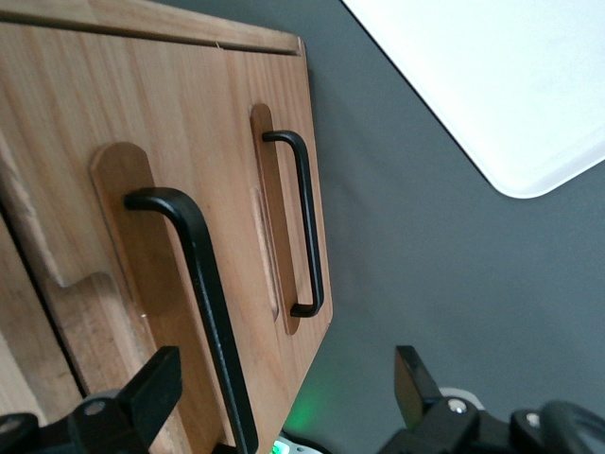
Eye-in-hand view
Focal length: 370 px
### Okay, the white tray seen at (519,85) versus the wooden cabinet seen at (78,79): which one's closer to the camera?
the wooden cabinet

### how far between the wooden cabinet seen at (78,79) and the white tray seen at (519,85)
33.4 cm

